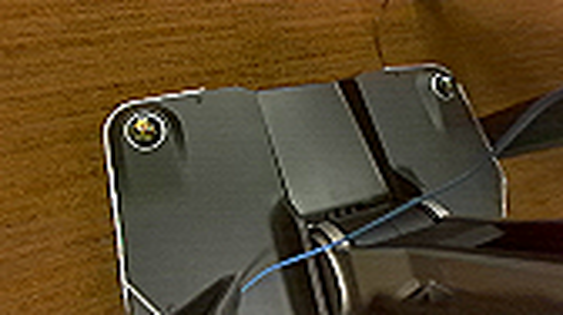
Relative to the camera, pixel 246,299 sits at a depth of 14.7 inches.
Of the pair pixel 366,165 and pixel 229,283, the one farther out is pixel 366,165.
Of pixel 390,115 and pixel 534,296, the shallower in depth is pixel 534,296.
